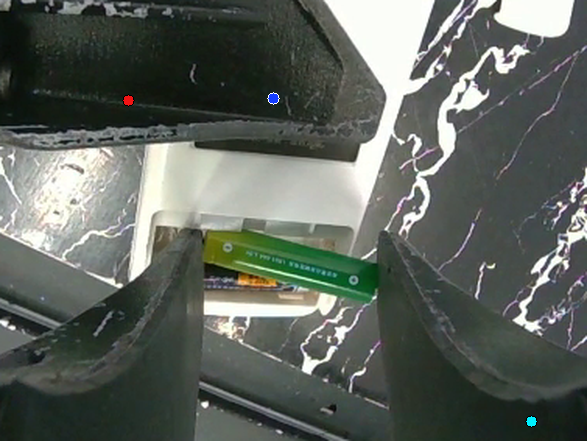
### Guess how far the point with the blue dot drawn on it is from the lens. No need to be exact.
The camera is 12cm from the point with the blue dot drawn on it.

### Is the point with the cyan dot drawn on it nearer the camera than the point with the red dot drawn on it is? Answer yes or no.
yes

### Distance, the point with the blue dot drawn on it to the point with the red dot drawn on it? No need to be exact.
I get 3cm.

